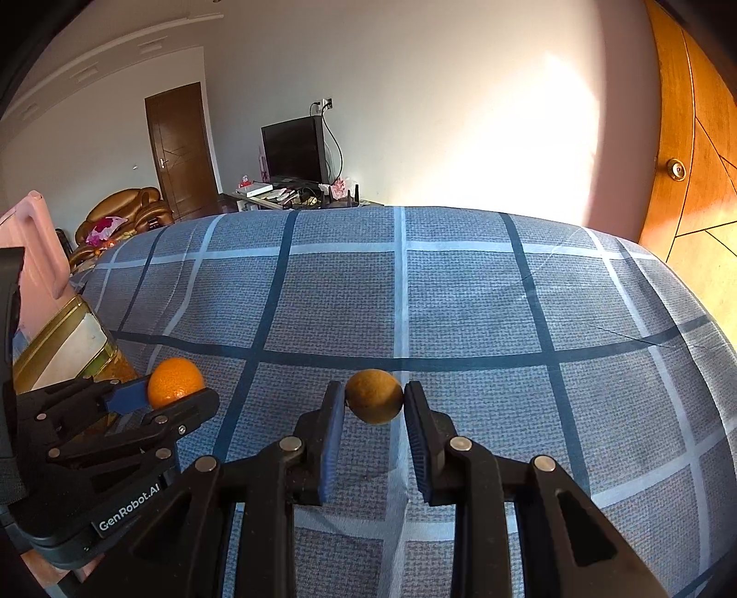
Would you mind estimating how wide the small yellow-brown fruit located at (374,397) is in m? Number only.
0.026
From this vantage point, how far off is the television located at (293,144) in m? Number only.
1.528
